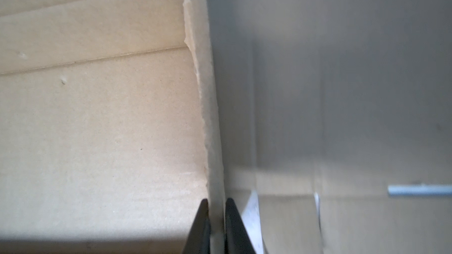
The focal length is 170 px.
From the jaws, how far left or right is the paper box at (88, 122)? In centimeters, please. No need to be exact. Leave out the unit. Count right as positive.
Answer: -11
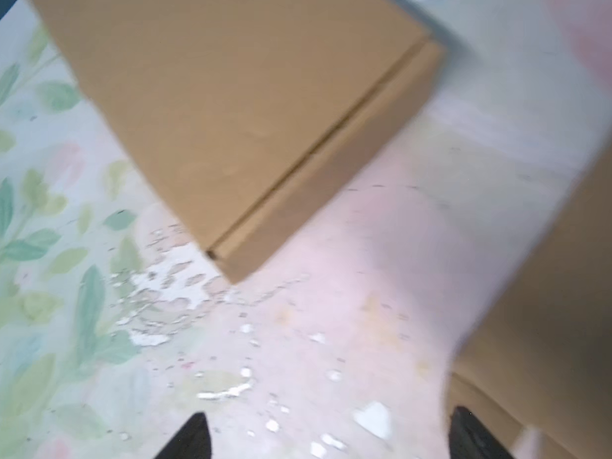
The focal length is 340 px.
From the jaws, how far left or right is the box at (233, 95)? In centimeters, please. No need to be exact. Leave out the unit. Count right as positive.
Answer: -5
